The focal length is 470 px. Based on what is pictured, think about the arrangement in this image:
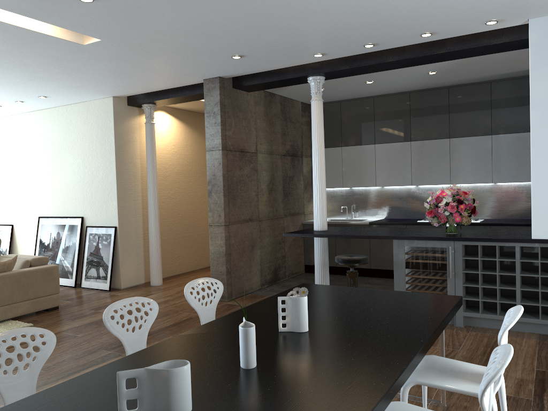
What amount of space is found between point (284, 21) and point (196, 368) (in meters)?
3.28

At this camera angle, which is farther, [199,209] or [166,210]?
[199,209]

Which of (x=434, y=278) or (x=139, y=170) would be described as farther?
(x=139, y=170)

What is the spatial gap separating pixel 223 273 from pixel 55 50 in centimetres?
331

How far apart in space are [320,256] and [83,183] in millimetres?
4183

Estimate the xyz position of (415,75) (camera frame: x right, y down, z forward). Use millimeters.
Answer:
(1947, -1800, 6554)

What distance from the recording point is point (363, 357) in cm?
211

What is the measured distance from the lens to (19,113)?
8503 mm

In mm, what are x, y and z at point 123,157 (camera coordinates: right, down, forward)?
(-2367, -764, 7484)

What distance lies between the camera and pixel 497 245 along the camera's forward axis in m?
4.70

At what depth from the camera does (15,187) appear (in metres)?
8.71

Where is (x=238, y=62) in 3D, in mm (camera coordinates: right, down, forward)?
(-420, -1689, 5599)

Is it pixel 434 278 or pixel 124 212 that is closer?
pixel 434 278

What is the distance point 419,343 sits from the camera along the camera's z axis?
7.44ft

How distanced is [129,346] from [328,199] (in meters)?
6.36

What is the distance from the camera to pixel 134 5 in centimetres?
381

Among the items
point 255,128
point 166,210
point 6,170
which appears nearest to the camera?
point 255,128

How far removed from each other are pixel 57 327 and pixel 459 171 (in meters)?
5.98

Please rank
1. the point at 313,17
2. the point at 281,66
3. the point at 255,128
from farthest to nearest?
1. the point at 255,128
2. the point at 281,66
3. the point at 313,17

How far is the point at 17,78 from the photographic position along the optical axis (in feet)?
19.7

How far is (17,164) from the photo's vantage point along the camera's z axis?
8645 mm

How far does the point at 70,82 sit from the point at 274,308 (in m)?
4.86

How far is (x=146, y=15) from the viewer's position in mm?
4033
